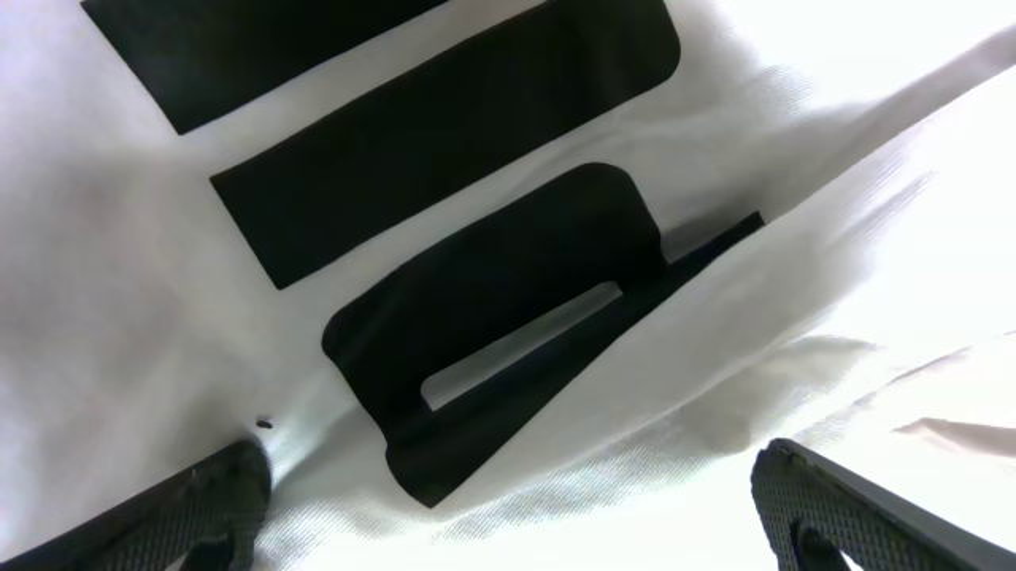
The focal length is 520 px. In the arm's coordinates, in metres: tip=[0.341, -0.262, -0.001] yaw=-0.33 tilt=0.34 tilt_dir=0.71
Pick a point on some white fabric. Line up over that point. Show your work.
White fabric: pixel (161, 348)
Spot straight below the gripper: (504, 461)
Offset right in the image: about -0.060 m
Offset up in the image: about 0.023 m
Image right, in the arm's axes = (cos(yaw), sin(yaw)) = (cos(-0.33), sin(-0.33)) = (0.946, -0.324)
Image up, in the arm's axes = (-sin(yaw), cos(yaw)) = (0.324, 0.946)
Move = offset right * image right + offset up * image up = -0.060 * (0.946, -0.324) + 0.023 * (0.324, 0.946) = (-0.049, 0.041) m
Target = tip + move = (0.341, -0.262) + (-0.049, 0.041) = (0.292, -0.221) m
Length of the move = sqrt((-0.049)^2 + 0.041^2) = 0.064 m
Lined up before the move (within 0.02 m)? 0.064 >= 0.02, so no
